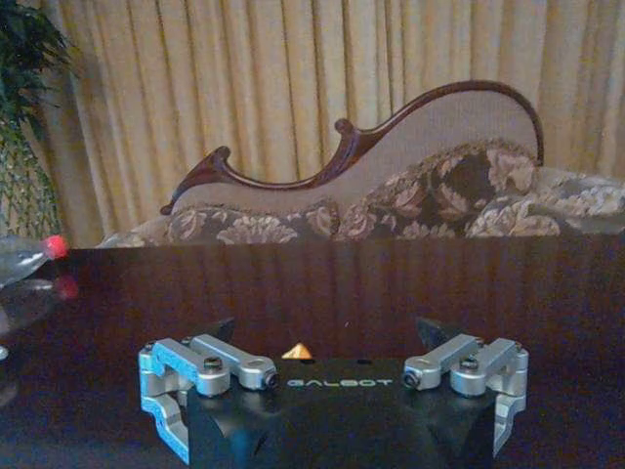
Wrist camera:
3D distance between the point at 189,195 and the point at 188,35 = 3.3 feet
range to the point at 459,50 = 6.5 feet
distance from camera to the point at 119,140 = 7.7 feet
